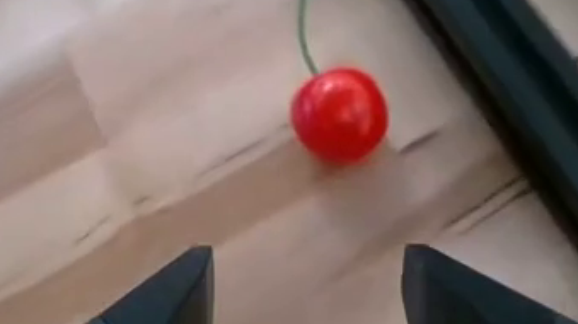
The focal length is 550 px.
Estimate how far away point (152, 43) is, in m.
0.181
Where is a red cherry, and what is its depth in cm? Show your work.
Location: (338, 106)
Edge pixels: (292, 115), (387, 115)
Size in pixels = 387 - 292 = 95 px
Real size ≈ 2.6 cm
Depth = focal length · real size / size in pixels = 550 · 2.6 / 95 = 15.1 cm
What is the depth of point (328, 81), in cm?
14.7
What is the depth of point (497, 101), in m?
0.157
